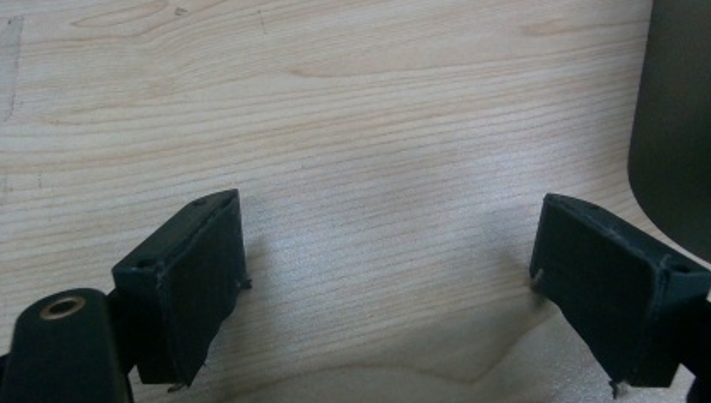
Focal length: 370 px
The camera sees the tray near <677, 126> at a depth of 10.1 centimetres.
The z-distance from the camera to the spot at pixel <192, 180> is 11.2 centimetres.
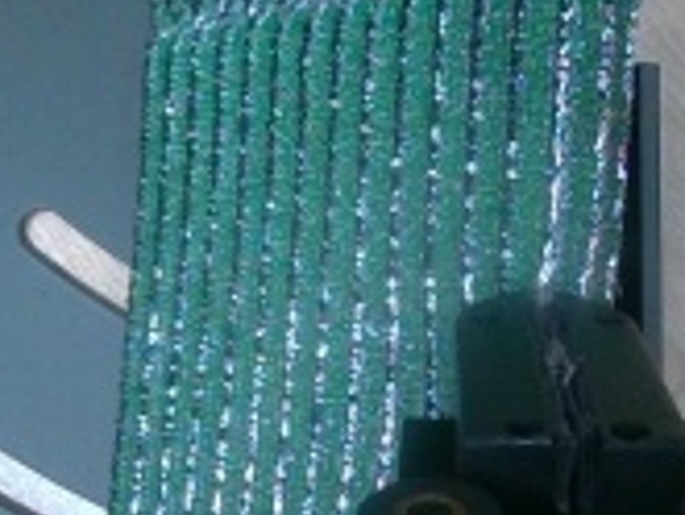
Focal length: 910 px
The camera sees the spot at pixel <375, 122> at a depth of 13.2 centimetres.
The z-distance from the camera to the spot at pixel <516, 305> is 11.0 centimetres.
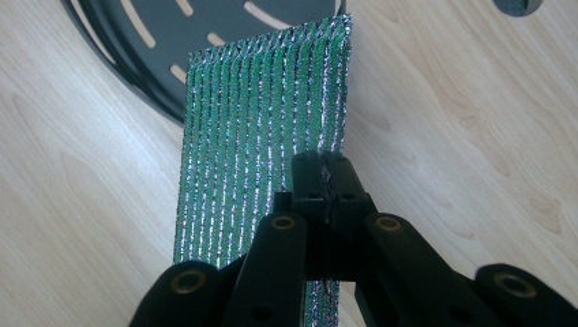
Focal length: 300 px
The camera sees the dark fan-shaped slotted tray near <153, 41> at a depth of 23.9 centimetres.
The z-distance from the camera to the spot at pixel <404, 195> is 25.0 centimetres.
